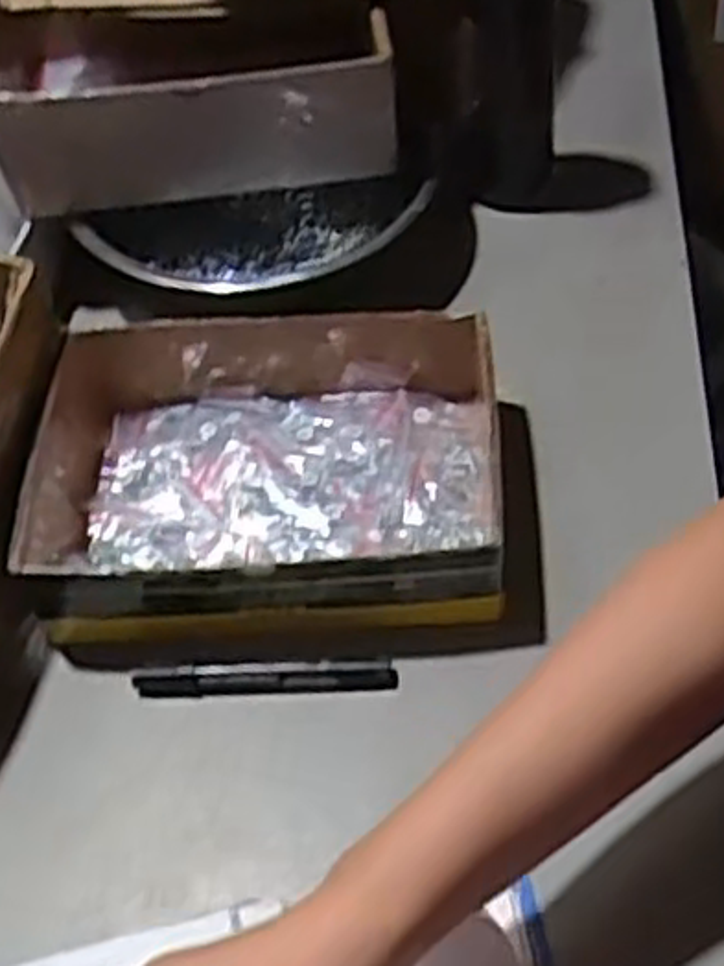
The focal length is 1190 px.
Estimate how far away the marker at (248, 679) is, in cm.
62.5
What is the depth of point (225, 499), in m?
0.647
